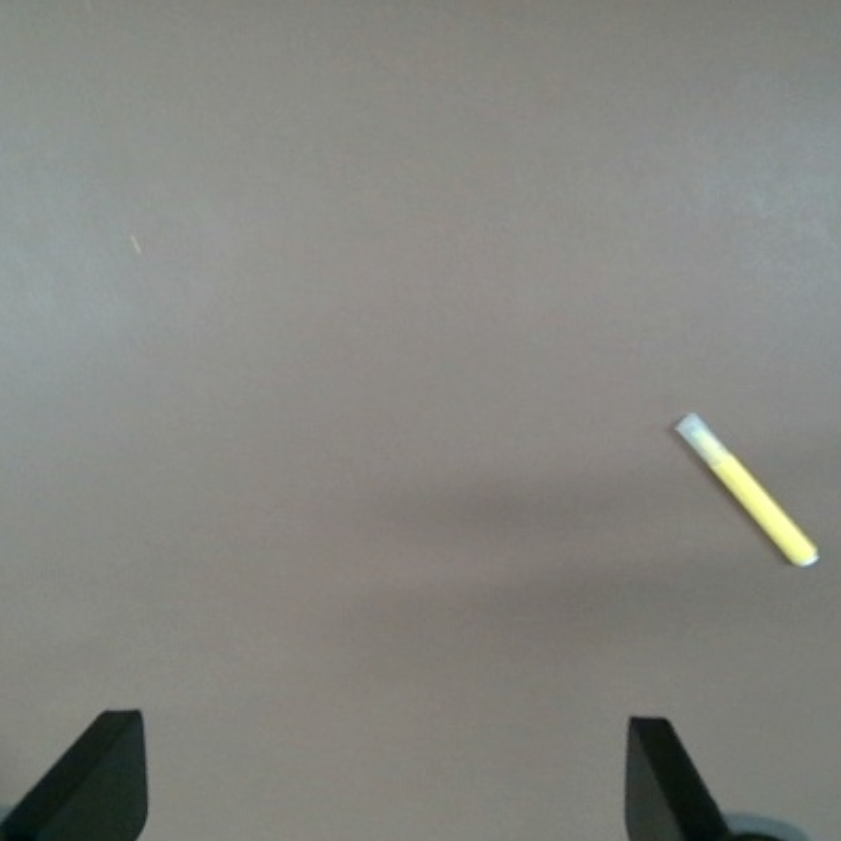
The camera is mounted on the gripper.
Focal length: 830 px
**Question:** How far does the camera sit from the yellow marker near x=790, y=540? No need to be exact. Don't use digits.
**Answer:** five hundred forty-five millimetres

